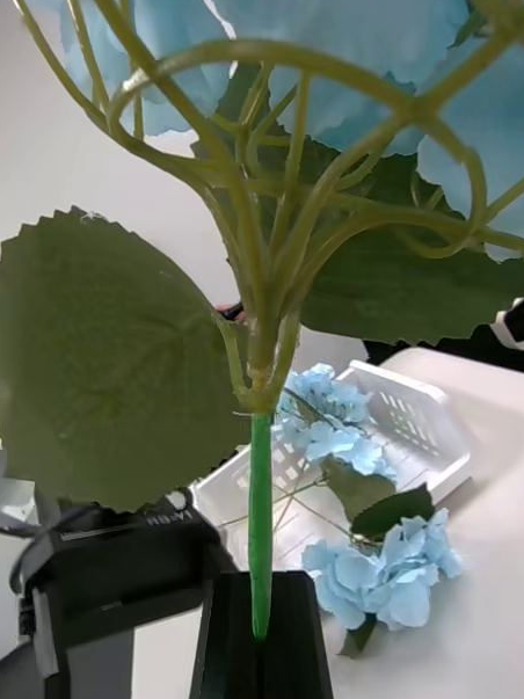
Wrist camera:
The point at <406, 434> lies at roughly 28.1 inches from the camera.
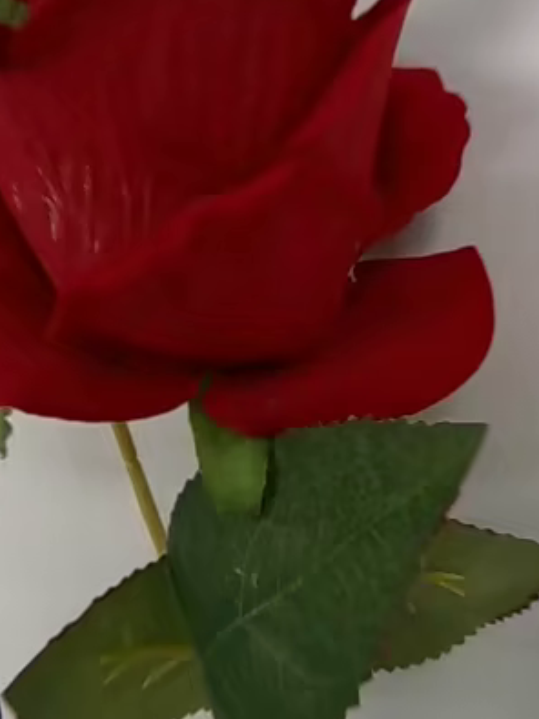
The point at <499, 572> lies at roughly 4.8 inches from the camera.
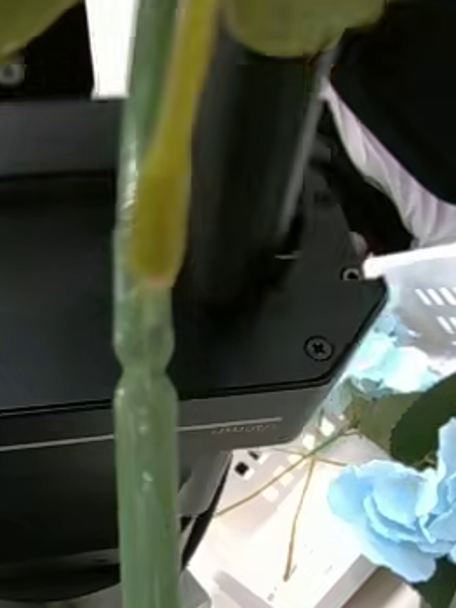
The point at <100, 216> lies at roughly 4.5 inches from the camera.
